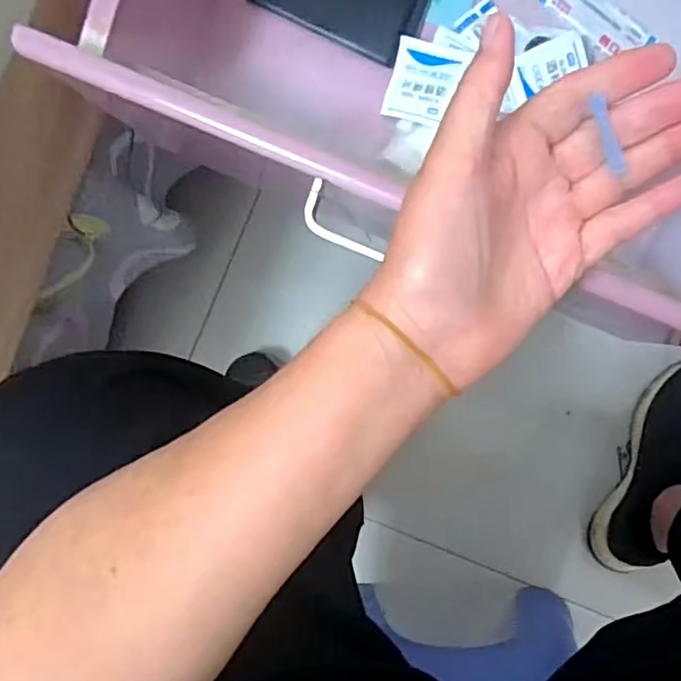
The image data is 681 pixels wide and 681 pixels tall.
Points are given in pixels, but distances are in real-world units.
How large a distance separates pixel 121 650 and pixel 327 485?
91 mm

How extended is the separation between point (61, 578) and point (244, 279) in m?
0.535

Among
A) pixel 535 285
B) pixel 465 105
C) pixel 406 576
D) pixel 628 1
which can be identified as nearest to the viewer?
pixel 465 105

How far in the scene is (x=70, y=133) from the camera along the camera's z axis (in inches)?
17.07

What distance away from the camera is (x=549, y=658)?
0.536 meters

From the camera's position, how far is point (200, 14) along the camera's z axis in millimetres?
412

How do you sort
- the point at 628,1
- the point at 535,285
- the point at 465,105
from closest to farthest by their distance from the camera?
the point at 465,105
the point at 535,285
the point at 628,1

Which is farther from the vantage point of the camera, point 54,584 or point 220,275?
point 220,275

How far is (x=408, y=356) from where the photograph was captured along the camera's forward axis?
226mm

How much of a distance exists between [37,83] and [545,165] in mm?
299

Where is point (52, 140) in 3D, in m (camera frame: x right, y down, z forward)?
(-0.171, -0.118, 0.422)

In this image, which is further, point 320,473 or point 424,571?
point 424,571

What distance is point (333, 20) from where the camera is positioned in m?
0.428

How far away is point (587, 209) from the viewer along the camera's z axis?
0.827 feet

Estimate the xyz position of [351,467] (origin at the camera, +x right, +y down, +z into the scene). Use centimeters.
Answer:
(0.5, 5.0, 23.4)

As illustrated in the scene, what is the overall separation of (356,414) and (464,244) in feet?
0.237

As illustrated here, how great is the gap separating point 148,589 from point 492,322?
15.8cm

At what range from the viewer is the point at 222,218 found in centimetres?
70.5

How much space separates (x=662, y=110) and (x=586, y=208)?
46 millimetres

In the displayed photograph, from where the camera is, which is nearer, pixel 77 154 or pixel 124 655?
pixel 124 655

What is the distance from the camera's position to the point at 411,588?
0.684 meters

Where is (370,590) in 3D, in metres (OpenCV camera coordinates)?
(0.036, 0.286, 0.674)

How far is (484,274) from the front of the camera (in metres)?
0.222
